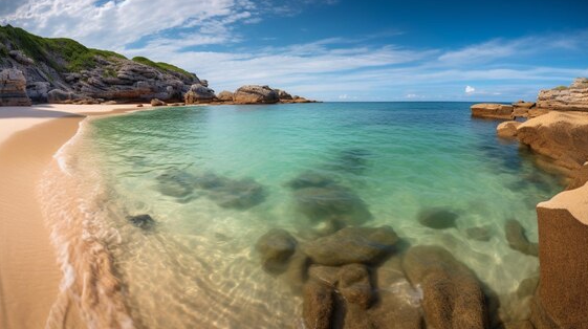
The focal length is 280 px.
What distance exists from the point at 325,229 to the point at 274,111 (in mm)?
39136

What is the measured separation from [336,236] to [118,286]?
11.2ft

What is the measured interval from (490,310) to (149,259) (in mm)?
4893

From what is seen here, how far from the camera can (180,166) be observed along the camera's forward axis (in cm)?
978

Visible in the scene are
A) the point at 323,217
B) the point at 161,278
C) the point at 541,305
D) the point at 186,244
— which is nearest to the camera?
the point at 541,305

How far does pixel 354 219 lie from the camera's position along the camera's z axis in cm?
591

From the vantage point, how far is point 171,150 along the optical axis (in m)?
12.6

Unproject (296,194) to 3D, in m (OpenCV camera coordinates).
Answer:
(0.05, 0.78, 7.30)

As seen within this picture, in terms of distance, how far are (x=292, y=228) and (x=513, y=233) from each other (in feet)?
14.2

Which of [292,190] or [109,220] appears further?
[292,190]

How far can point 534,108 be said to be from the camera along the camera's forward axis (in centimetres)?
3633

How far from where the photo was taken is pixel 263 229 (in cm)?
551

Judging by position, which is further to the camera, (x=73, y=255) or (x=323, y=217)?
(x=323, y=217)

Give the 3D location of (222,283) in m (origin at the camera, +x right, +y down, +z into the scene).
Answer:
(-1.03, 1.72, 4.06)

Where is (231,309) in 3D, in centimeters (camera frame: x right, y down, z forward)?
(-80, 185, 358)

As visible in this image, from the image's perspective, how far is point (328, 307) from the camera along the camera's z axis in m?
3.41

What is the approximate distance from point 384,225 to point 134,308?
14.5 feet

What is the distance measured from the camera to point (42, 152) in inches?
405

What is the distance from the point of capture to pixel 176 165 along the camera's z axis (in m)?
9.91

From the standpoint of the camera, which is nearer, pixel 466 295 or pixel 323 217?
pixel 466 295

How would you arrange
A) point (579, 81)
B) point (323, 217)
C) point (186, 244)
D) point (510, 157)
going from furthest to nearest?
1. point (579, 81)
2. point (510, 157)
3. point (323, 217)
4. point (186, 244)

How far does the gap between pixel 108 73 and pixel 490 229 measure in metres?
71.5

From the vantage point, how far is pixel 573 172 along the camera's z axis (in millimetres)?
9723
